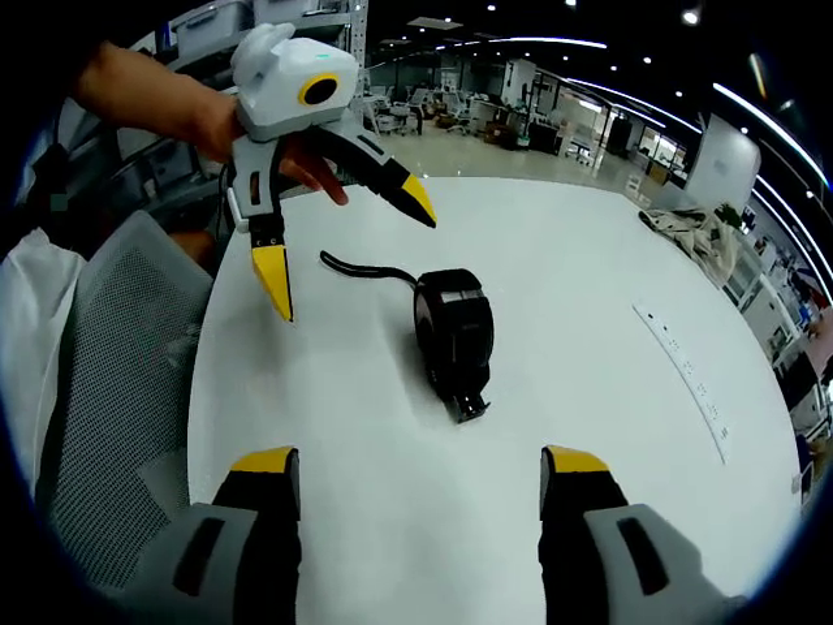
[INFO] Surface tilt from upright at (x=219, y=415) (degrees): 90
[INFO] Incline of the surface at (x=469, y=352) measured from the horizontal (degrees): 66
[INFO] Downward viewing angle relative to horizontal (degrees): 48
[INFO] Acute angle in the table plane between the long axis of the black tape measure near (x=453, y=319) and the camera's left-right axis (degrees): 53
